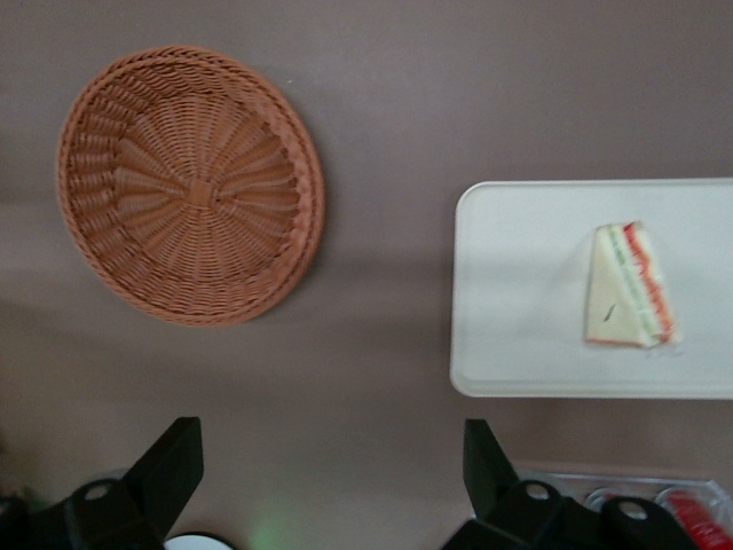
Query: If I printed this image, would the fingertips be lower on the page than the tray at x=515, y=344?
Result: yes
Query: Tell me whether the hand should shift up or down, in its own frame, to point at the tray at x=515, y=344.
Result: down
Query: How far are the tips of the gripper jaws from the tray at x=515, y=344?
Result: 0.431 m
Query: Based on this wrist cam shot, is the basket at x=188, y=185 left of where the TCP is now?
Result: yes
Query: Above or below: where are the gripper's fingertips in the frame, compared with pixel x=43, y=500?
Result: above
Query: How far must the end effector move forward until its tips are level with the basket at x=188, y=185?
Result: 0.367 m
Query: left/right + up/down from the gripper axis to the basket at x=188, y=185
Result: 0.193 m to the left, then 0.103 m up
